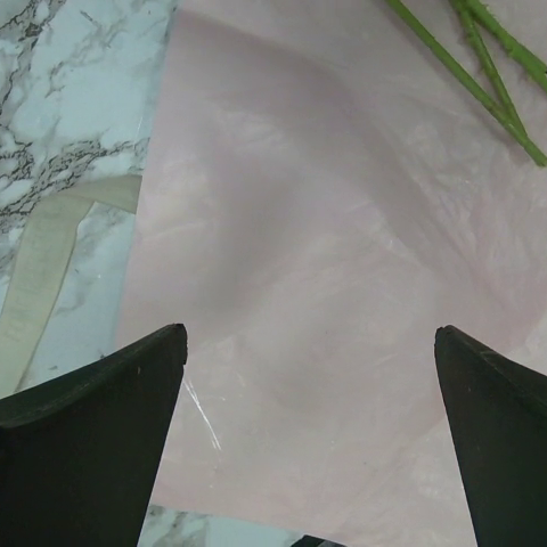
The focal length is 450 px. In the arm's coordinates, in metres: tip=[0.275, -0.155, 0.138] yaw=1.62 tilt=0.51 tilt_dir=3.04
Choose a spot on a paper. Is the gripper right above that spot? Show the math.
Paper: at (336, 210)
Spot straight below the gripper: (300, 234)
Offset right in the picture ≈ 0.022 m
Offset up in the picture ≈ 0.015 m
Picture right, in the arm's axes = (cos(yaw), sin(yaw)) = (cos(1.62), sin(1.62)) = (-0.049, 0.999)
Picture up, in the arm's axes = (-sin(yaw), cos(yaw)) = (-0.999, -0.049)
Move = offset right × picture right + offset up × picture up = 0.022 × (-0.049, 0.999) + 0.015 × (-0.999, -0.049) = (-0.016, 0.021) m
Target = tip + move = (0.275, -0.155) + (-0.016, 0.021) = (0.259, -0.134) m
Length of the move = √((-0.016)² + 0.021²) = 0.026 m
Lined up (within 0.02 m)? 0.026 ≥ 0.02, so no
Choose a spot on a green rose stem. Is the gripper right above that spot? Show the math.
Green rose stem: at (452, 67)
Spot straight below the gripper: (300, 234)
Offset right in the picture ≈ 0.082 m
Offset up in the picture ≈ 0.090 m
Picture right, in the arm's axes = (cos(yaw), sin(yaw)) = (cos(1.62), sin(1.62)) = (-0.049, 0.999)
Picture up, in the arm's axes = (-sin(yaw), cos(yaw)) = (-0.999, -0.049)
Move = offset right × picture right + offset up × picture up = 0.082 × (-0.049, 0.999) + 0.090 × (-0.999, -0.049) = (-0.094, 0.078) m
Target = tip + move = (0.275, -0.155) + (-0.094, 0.078) = (0.181, -0.077) m
Length of the move = √((-0.094)² + 0.078²) = 0.122 m
Lined up (within 0.02 m)? 0.122 ≥ 0.02, so no
